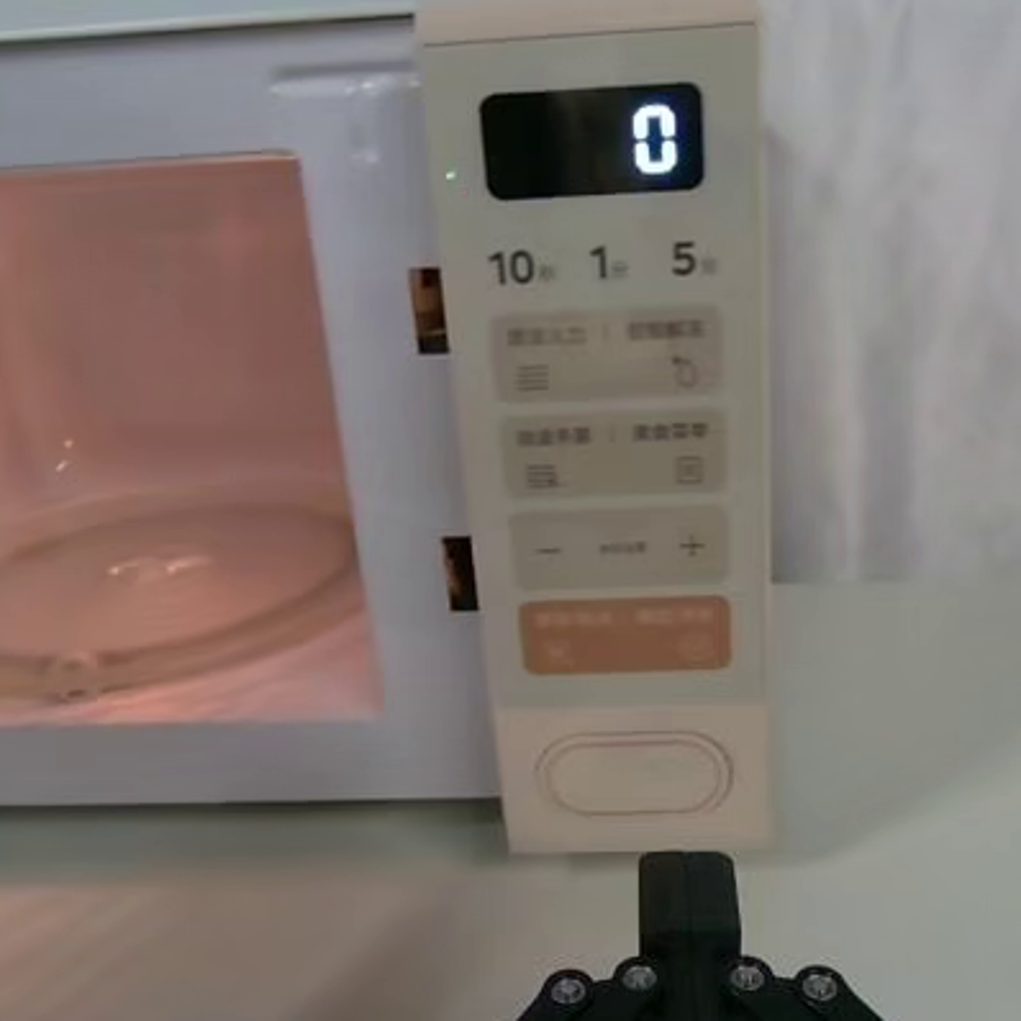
Figure out the length of the plain oblong button at [637, 773].
=> 5.7 centimeters
What's the distance from my viewpoint to the plain oblong button at [637, 773]?
=> 30.0 centimeters
